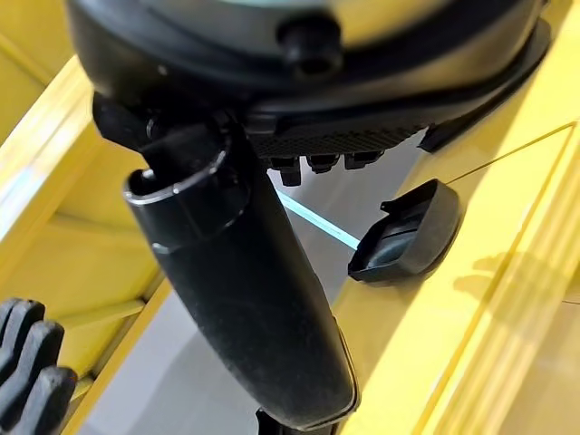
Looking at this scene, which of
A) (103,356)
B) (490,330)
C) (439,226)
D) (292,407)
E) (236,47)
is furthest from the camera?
(103,356)

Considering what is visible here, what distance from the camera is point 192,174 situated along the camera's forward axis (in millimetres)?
58

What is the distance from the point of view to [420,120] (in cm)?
6.4

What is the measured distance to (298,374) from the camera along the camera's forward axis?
75 millimetres

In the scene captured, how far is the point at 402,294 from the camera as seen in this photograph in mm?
340

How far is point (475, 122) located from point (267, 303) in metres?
0.54

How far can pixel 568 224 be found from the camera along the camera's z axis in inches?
8.64

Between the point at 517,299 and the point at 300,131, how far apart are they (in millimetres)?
239

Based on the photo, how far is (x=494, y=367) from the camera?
20.3cm

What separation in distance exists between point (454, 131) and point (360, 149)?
1.749 feet

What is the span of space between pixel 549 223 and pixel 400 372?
0.18 meters

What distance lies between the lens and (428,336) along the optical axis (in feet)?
0.83

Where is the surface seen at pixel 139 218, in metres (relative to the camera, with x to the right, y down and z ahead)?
(-0.031, -0.002, 0.057)

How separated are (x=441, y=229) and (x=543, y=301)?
0.12 m

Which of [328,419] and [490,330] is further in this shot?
[490,330]

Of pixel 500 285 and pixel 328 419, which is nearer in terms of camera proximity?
pixel 328 419

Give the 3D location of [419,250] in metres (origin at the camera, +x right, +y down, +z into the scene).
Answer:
(0.146, 0.025, 0.307)

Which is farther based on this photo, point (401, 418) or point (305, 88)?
point (401, 418)

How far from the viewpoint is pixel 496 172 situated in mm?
309

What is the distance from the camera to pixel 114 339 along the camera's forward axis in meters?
0.59

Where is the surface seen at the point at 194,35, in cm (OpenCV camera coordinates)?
(-1.6, -3.2, 4.5)

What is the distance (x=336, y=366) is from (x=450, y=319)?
202mm

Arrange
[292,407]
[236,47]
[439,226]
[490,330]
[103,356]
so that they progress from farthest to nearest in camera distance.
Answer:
[103,356] → [439,226] → [490,330] → [292,407] → [236,47]
